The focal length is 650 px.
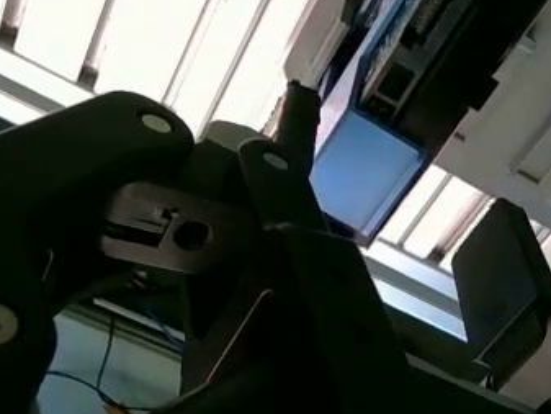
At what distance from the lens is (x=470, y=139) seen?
0.977ft

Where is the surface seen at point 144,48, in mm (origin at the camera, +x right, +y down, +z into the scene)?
(-60, -74, 312)

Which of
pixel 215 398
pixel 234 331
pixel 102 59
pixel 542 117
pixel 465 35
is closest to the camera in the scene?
pixel 215 398

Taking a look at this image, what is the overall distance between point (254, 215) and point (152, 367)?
1.35 meters

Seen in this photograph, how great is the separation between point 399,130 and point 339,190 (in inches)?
0.80

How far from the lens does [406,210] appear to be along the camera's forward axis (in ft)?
1.09

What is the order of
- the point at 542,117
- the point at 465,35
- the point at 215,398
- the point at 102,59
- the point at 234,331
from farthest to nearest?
the point at 102,59
the point at 542,117
the point at 465,35
the point at 234,331
the point at 215,398

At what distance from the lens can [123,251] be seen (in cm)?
10.4

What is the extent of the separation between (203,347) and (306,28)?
20.9 centimetres

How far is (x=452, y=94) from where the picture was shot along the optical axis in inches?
5.58

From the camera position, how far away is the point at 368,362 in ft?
0.25

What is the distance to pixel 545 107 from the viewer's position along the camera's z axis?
0.28 m

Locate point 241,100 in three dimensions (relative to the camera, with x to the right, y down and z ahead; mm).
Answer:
(-16, -51, 317)

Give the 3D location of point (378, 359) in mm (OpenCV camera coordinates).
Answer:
(13, 19, 78)

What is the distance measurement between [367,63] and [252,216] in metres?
0.07

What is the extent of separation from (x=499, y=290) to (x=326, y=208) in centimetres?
4.6

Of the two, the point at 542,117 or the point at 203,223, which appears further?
the point at 542,117

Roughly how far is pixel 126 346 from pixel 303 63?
1176mm

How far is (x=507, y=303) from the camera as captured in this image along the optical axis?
0.13 m

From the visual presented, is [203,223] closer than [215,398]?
No

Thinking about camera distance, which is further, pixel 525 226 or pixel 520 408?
pixel 525 226

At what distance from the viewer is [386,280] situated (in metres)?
0.36

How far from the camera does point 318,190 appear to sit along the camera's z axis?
0.16 m
